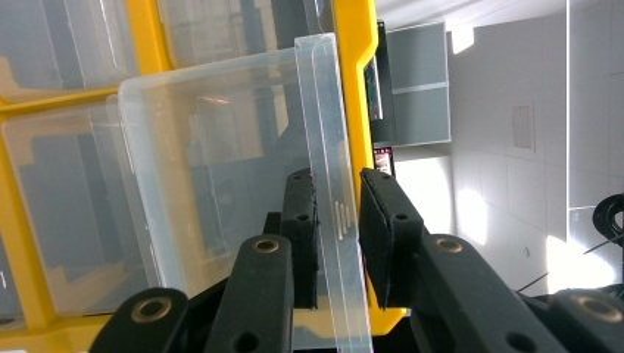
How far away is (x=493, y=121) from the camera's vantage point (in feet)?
7.618

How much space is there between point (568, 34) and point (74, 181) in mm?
2063

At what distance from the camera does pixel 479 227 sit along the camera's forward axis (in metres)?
2.871

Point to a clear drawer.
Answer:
(220,147)

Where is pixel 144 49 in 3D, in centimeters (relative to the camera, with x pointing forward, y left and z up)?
(15.0, 7.8, 6.0)

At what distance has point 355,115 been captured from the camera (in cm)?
14.1

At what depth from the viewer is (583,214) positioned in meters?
1.705

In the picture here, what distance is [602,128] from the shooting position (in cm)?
162.3

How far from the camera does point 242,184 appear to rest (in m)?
0.151

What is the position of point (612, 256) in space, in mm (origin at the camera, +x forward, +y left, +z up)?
(1579, -1499, -399)

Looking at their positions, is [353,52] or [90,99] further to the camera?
[90,99]

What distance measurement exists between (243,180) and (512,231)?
2.764 meters

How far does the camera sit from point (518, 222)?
2.317m

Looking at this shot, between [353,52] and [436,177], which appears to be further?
[436,177]

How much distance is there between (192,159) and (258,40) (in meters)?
0.064

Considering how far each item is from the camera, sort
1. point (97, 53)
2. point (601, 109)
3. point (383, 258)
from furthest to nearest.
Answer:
point (601, 109) → point (97, 53) → point (383, 258)

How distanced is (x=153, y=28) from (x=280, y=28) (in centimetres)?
6.0

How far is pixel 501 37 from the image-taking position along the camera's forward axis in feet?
6.689
